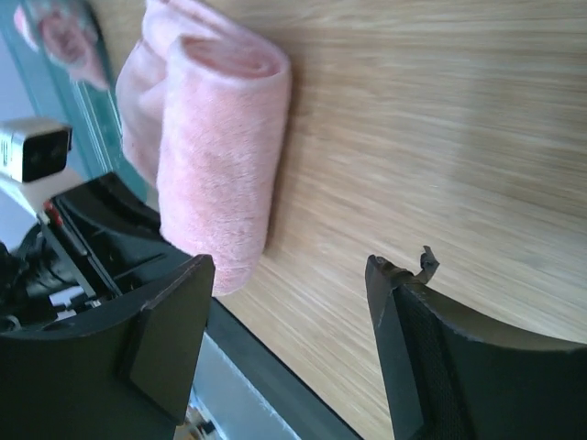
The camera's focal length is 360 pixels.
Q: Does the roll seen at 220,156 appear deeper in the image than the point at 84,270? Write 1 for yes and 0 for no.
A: 0
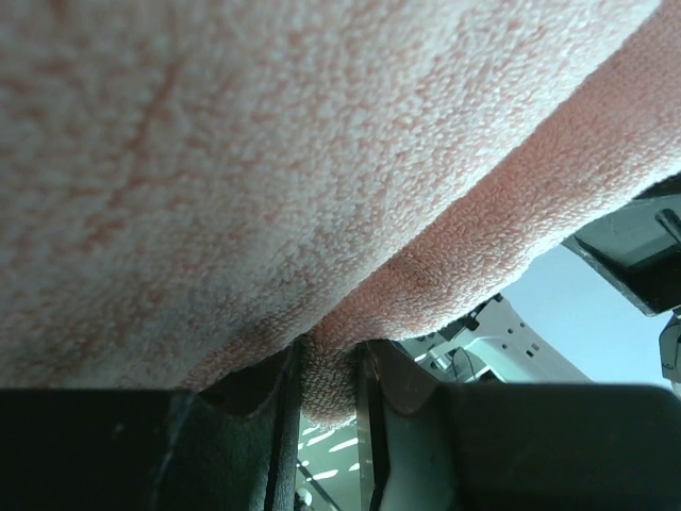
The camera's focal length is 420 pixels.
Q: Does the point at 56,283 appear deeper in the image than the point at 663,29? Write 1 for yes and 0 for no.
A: 0
